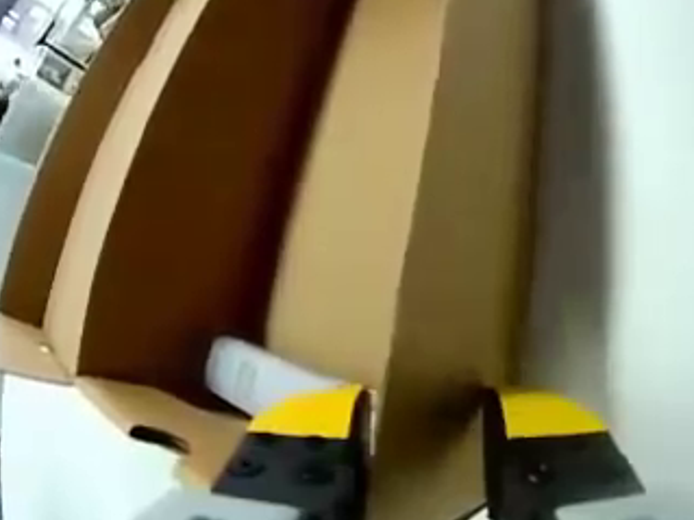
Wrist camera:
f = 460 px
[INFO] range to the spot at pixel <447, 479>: 0.112 metres
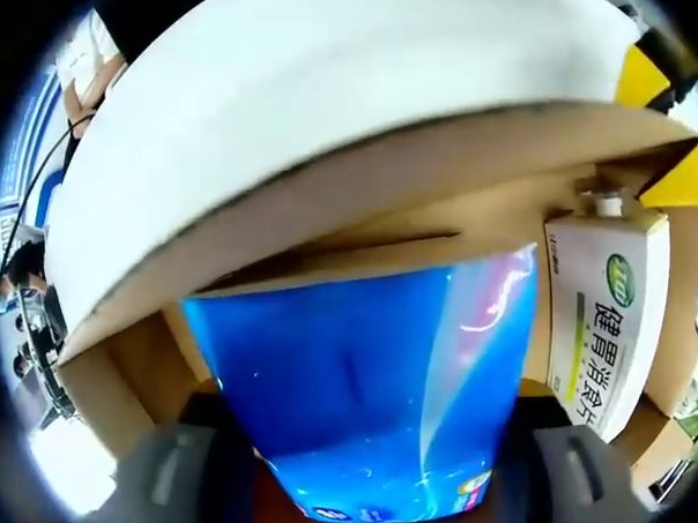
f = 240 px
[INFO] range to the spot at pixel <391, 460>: 0.058 metres
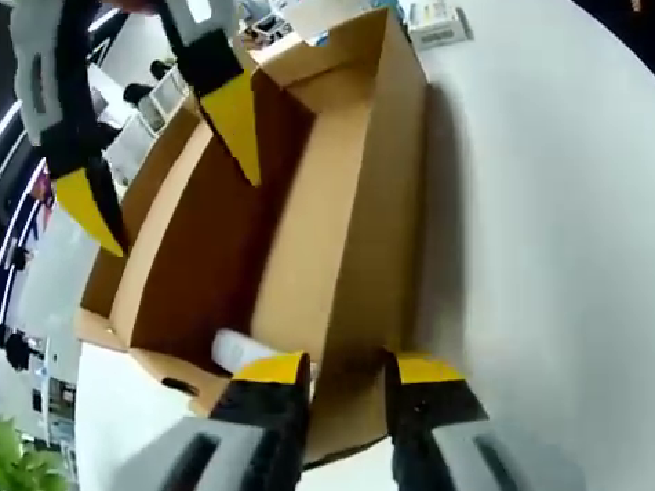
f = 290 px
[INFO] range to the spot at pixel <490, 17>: 0.236 metres
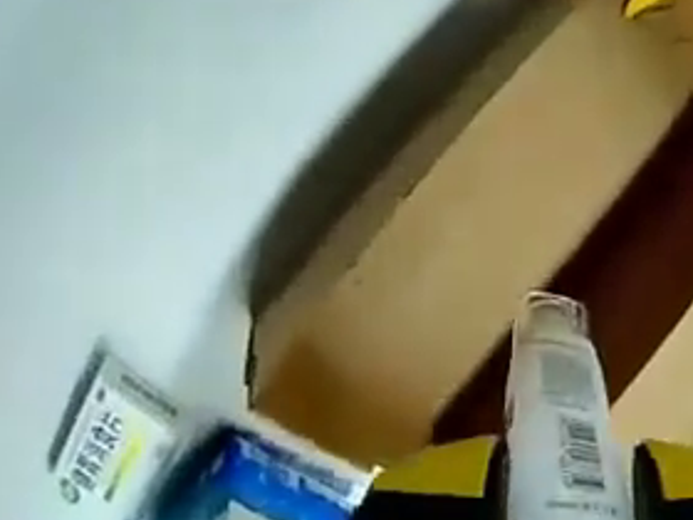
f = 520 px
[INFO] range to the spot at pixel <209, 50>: 0.252 metres
